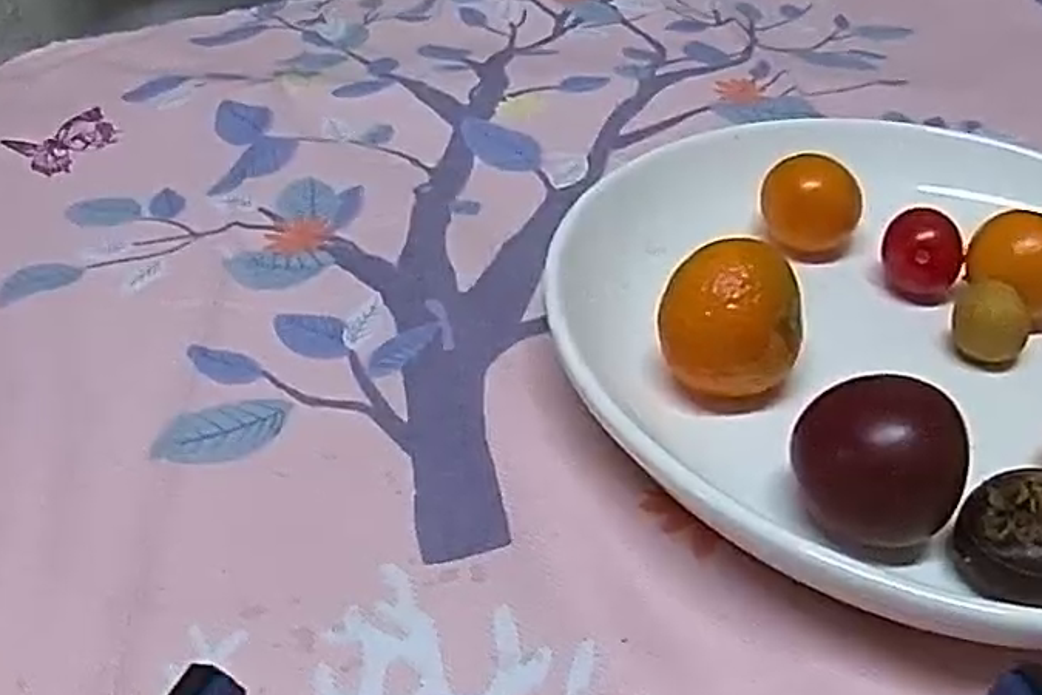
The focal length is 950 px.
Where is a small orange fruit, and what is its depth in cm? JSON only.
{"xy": [724, 318], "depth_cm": 24.1}
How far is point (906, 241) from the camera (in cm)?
29.9
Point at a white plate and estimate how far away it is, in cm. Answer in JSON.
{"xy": [647, 213], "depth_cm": 31.7}
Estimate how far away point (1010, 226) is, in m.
0.287
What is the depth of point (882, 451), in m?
0.201
